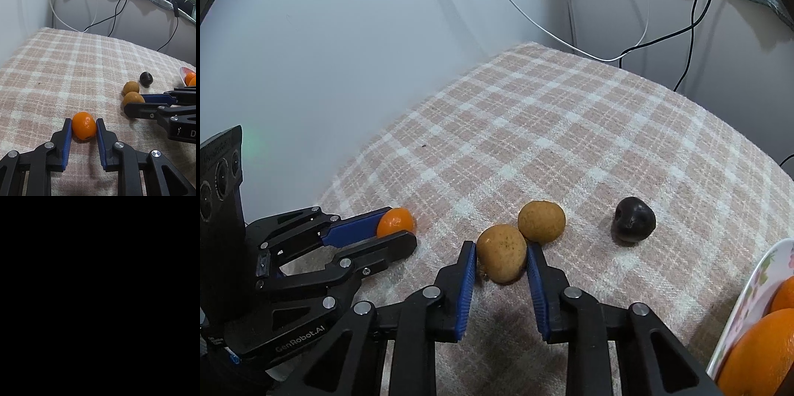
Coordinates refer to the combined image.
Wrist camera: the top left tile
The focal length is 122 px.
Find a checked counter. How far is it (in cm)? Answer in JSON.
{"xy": [66, 70], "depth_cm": 19.1}
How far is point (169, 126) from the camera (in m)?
0.074
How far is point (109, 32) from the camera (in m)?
0.458
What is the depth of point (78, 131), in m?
0.107
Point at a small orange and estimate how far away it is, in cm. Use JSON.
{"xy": [84, 125], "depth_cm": 10.7}
